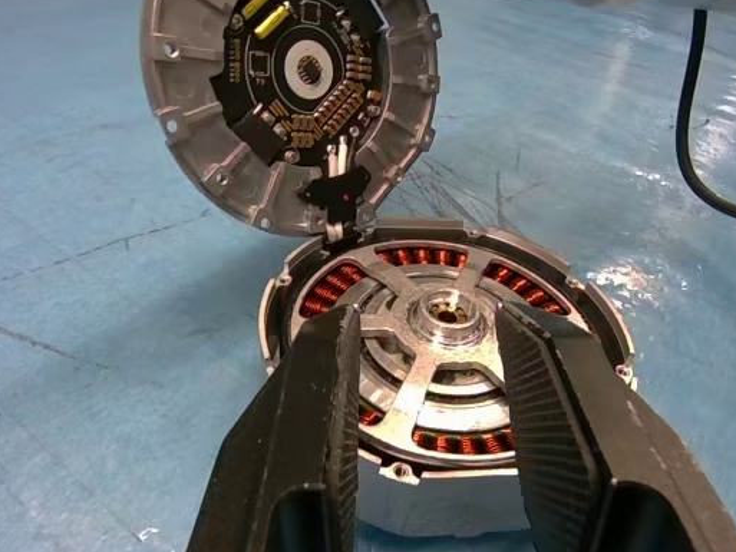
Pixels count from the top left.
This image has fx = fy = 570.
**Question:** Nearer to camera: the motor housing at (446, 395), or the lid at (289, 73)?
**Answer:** The motor housing.

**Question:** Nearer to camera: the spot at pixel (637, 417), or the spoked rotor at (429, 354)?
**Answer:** The spot at pixel (637, 417).

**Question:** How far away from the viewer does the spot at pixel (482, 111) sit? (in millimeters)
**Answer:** 325 mm.

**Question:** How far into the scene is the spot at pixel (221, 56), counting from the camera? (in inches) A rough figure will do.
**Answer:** 5 in.

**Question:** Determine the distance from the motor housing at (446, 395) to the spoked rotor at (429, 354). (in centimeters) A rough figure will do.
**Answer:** 1 cm.

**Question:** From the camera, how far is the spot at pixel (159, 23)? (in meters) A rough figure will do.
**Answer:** 0.12 m.

